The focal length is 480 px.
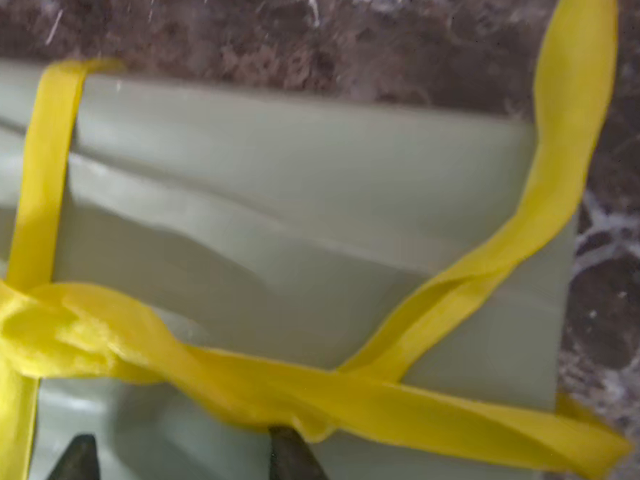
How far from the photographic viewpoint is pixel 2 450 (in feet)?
0.308

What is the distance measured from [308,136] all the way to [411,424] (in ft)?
0.178

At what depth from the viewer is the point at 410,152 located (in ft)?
0.345

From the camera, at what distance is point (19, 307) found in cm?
7.9

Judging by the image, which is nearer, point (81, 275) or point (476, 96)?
point (81, 275)

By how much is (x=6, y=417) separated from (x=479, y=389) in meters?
0.097

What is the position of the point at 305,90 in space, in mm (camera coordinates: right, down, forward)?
(-6, -48, 166)

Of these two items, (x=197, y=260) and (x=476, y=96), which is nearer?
(x=197, y=260)

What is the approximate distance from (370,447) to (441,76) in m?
0.113

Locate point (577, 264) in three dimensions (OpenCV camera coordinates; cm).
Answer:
(7.6, 0.6, 18.1)

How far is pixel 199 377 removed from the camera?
0.088 m

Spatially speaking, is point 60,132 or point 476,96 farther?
point 476,96

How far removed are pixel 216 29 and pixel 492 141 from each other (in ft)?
0.325

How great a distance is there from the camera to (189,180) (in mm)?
98

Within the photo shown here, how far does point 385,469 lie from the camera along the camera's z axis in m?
0.109

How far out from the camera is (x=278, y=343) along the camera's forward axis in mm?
104

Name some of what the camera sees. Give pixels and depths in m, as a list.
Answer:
- olive green box (244,173): 0.100 m

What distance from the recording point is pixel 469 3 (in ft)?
0.563
